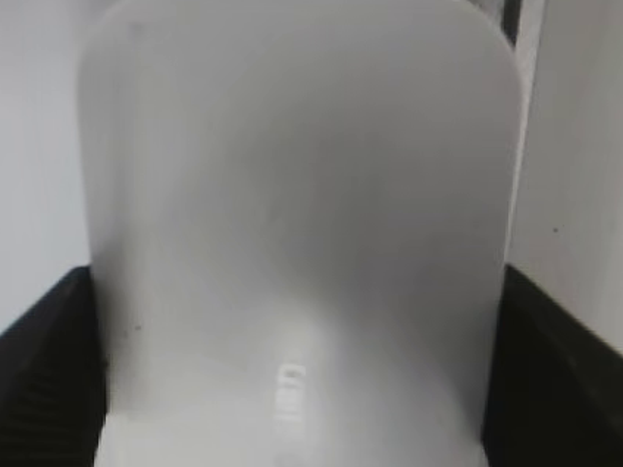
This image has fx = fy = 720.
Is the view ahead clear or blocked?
The view is mostly blocked by a large pale grey object.
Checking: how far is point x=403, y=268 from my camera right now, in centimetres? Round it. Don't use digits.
Eleven centimetres.
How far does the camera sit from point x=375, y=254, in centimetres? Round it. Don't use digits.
Eleven centimetres.
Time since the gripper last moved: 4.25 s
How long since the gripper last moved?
4.25 s
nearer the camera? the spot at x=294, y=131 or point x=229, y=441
The spot at x=294, y=131.
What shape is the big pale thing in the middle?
It is roughly a rectangle with rounded corners.
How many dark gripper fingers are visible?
Two
